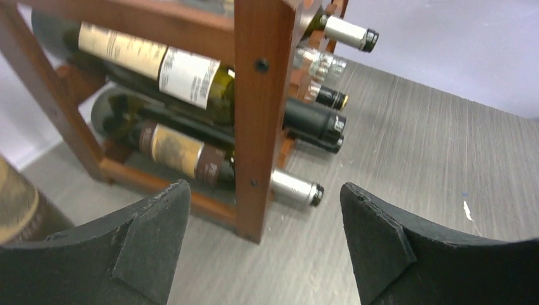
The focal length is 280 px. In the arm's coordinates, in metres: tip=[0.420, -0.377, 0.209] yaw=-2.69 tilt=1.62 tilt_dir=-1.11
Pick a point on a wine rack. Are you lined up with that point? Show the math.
Wine rack: at (252, 41)
Going straight down, the gripper lands at: (258, 291)
Gap right in the image ~ -0.009 m
Gap up in the image ~ 0.046 m
Image right, in the arm's axes = (cos(yaw), sin(yaw)) = (cos(-2.69), sin(-2.69)) = (-0.900, -0.436)
Image up, in the arm's axes = (-sin(yaw), cos(yaw)) = (0.436, -0.900)
Move = gap right * image right + gap up * image up = -0.009 * (-0.900, -0.436) + 0.046 * (0.436, -0.900) = (0.028, -0.037) m
Goal = tip + move = (0.420, -0.377) + (0.028, -0.037) = (0.448, -0.414) m
Distance to move = sqrt(0.028**2 + (-0.037)**2) = 0.046 m
Lined up (within 0.02 m)? 0.046 >= 0.02, so no
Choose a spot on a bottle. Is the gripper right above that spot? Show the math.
Bottle: at (131, 120)
Going straight down, the gripper lands at: (258, 291)
Gap right in the image ~ -0.158 m
Gap up in the image ~ 0.163 m
Image right, in the arm's axes = (cos(yaw), sin(yaw)) = (cos(-2.69), sin(-2.69)) = (-0.900, -0.436)
Image up, in the arm's axes = (-sin(yaw), cos(yaw)) = (0.436, -0.900)
Move = gap right * image right + gap up * image up = -0.158 * (-0.900, -0.436) + 0.163 * (0.436, -0.900) = (0.213, -0.078) m
Goal = tip + move = (0.420, -0.377) + (0.213, -0.078) = (0.633, -0.455) m
Distance to move = sqrt(0.213**2 + (-0.078)**2) = 0.227 m
Lined up (within 0.02 m)? 0.227 >= 0.02, so no
